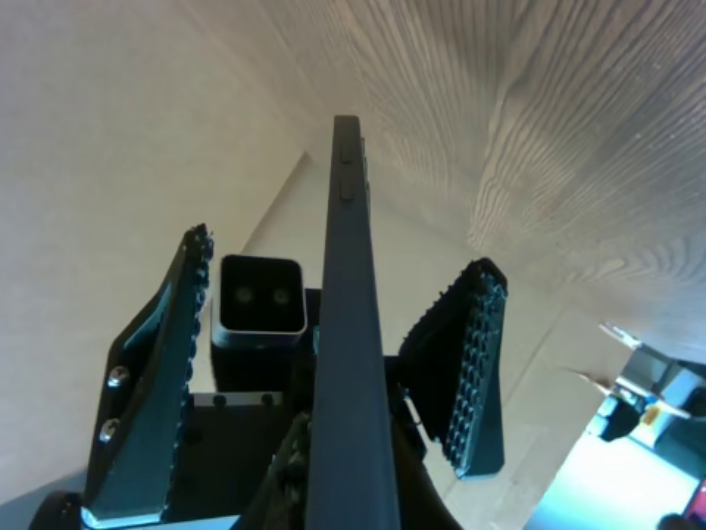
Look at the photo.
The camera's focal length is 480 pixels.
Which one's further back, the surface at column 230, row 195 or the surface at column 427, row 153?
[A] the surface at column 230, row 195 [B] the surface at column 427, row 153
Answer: [A] the surface at column 230, row 195
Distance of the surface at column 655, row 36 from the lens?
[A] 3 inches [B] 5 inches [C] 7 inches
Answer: [C] 7 inches
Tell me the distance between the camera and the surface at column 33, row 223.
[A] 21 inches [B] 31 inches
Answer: [A] 21 inches
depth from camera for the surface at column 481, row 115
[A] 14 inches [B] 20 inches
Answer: [A] 14 inches
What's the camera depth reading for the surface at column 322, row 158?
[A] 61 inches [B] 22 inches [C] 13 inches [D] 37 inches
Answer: [D] 37 inches
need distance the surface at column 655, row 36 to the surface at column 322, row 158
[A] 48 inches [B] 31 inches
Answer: [B] 31 inches
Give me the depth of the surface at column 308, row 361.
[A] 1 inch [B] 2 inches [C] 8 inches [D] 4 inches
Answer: [C] 8 inches
